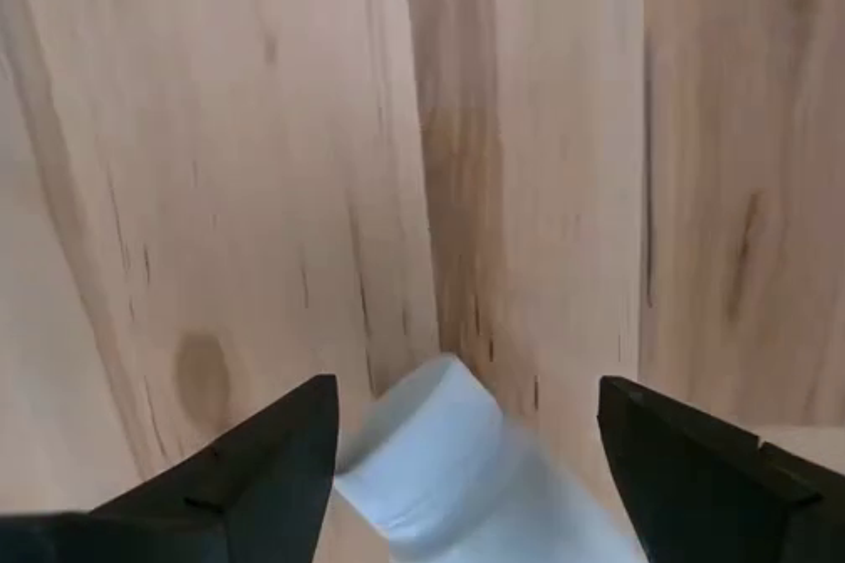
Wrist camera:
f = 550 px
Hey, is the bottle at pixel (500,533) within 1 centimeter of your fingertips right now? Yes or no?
No

